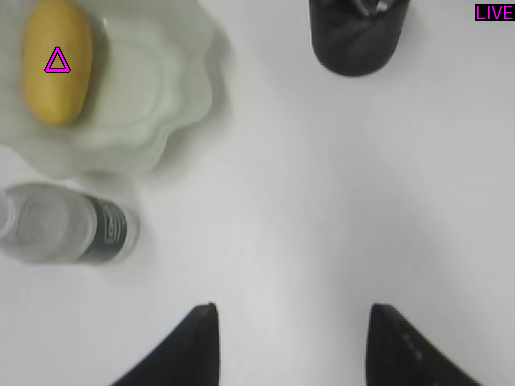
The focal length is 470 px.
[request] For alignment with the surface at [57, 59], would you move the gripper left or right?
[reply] Left
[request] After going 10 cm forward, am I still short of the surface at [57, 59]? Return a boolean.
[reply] True
